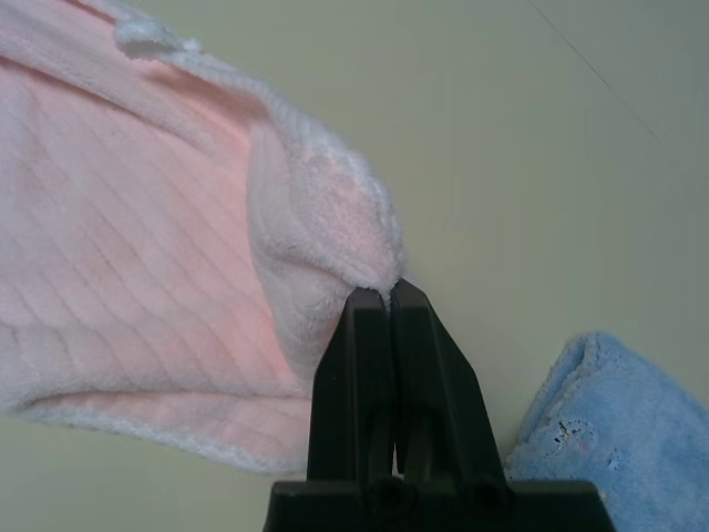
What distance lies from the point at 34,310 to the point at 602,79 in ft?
1.181

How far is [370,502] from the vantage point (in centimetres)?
6.2

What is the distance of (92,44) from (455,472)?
20.9 centimetres

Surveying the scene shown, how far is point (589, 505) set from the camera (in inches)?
2.48

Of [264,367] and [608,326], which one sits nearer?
[264,367]

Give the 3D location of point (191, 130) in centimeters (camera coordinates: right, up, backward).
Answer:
(-6.7, 5.7, -18.3)

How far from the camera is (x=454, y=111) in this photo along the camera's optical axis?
26.3cm

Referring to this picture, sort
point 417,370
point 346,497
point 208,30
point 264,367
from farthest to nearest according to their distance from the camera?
point 208,30 > point 264,367 > point 417,370 > point 346,497

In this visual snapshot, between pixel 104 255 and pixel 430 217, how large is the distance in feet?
0.531

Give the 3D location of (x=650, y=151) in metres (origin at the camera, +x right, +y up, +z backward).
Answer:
(0.202, 0.076, -0.288)

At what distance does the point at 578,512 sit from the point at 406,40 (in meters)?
0.272

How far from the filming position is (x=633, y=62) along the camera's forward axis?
311mm

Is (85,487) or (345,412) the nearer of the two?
(345,412)

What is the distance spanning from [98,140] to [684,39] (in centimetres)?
40.8

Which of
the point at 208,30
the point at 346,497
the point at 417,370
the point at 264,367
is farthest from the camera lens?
the point at 208,30

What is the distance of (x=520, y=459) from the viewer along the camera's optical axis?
17.9 centimetres

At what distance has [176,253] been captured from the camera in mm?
192

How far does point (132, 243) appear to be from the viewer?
19.1cm

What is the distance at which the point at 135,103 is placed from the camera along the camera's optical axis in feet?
0.593

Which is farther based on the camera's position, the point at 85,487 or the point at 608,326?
the point at 608,326

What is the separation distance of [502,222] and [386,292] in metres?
0.156

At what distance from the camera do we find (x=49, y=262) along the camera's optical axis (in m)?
0.182

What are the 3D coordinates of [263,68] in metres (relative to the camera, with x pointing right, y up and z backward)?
(-0.047, 0.109, -0.240)
